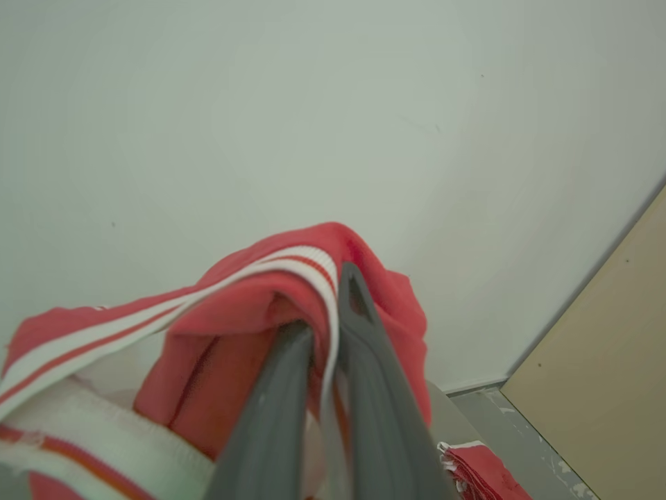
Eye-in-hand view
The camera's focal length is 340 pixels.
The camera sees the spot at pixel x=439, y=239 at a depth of 781 millimetres.
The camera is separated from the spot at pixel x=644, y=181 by 1023 millimetres.
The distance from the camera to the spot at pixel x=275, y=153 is 504 millimetres.
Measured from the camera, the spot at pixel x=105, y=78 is 367 millimetres away.
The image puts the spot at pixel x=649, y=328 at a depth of 948 millimetres.
